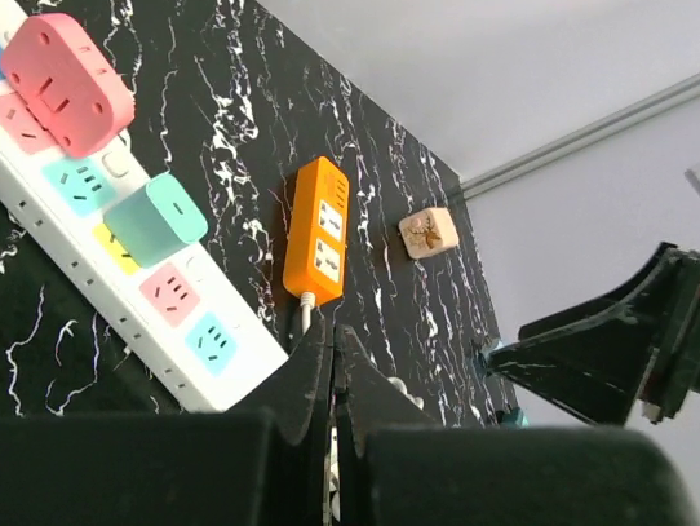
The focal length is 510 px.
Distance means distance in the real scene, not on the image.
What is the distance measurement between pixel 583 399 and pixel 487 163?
784 mm

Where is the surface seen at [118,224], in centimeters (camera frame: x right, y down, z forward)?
(-13.5, -2.2, 28.9)

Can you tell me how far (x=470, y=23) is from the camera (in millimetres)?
676

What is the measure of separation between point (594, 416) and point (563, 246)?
686 millimetres

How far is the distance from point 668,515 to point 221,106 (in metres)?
0.491

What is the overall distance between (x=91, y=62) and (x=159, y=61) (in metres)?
0.187

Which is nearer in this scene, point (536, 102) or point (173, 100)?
point (173, 100)

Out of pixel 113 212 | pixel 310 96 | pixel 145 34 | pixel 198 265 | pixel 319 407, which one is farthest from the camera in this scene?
pixel 310 96

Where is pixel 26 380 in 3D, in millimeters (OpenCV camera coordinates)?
(-169, 62, 257)

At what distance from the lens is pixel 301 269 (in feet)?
1.459

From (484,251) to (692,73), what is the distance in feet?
1.446

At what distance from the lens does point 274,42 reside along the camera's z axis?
596 millimetres

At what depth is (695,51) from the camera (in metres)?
0.774

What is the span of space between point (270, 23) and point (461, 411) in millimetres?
541

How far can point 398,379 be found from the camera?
524 mm

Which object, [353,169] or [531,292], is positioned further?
[531,292]

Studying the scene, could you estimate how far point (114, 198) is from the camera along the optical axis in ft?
0.999

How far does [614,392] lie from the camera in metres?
0.268

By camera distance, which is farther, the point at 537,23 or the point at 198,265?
the point at 537,23

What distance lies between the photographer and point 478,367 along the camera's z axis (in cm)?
75.1

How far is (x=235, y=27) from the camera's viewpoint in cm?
53.9

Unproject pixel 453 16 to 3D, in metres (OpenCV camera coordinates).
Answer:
(0.136, -0.323, 0.661)

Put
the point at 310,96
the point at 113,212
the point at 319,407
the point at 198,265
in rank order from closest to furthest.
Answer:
the point at 319,407 < the point at 113,212 < the point at 198,265 < the point at 310,96
